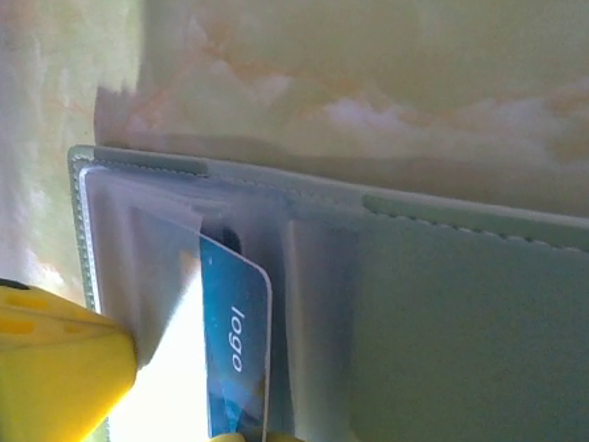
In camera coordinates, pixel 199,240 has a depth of 9.9 centimetres.
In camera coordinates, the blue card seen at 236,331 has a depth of 8.7 centimetres.
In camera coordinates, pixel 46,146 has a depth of 16.9 centimetres.
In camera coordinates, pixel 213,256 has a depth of 8.8 centimetres.
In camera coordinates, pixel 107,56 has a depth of 13.1 centimetres.
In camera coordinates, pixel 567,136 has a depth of 6.5 centimetres.
